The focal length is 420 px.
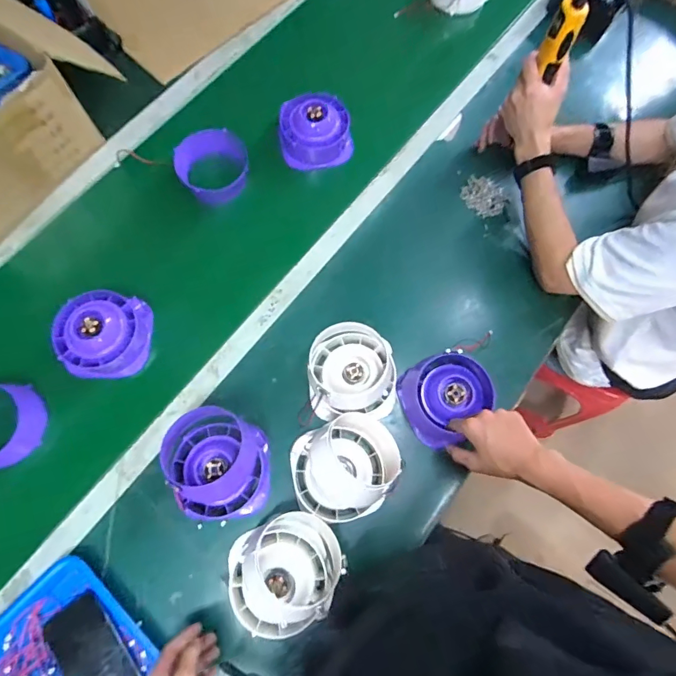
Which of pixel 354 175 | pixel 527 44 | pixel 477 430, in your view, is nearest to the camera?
pixel 477 430

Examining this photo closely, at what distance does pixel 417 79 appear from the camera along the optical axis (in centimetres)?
109.5

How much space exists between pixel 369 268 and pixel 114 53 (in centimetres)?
66.3

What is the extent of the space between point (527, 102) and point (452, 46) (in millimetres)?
513

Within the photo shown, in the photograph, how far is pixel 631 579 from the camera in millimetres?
402

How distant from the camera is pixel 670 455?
1306 millimetres

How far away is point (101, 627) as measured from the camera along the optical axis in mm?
566

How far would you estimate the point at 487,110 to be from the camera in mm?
869

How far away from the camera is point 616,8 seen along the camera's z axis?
2.903 ft

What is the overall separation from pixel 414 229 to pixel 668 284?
0.405 metres

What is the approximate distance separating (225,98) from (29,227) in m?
0.454

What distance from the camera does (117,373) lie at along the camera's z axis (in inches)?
26.87

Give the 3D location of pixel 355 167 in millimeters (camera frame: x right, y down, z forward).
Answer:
(51, -494, 1220)

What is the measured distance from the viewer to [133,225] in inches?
32.96

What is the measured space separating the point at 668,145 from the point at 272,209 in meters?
0.792

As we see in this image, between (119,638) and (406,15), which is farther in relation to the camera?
(406,15)

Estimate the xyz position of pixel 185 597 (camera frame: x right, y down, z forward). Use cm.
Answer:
(-21.6, 36.8, 59.6)

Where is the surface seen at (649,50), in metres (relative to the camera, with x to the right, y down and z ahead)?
(0.657, -0.606, 0.887)

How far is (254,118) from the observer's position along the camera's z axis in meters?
0.934

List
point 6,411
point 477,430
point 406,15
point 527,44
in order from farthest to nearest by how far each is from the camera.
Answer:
1. point 406,15
2. point 527,44
3. point 6,411
4. point 477,430

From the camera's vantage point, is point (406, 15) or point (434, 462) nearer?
point (434, 462)

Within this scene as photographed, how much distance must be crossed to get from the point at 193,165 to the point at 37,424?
0.490 m
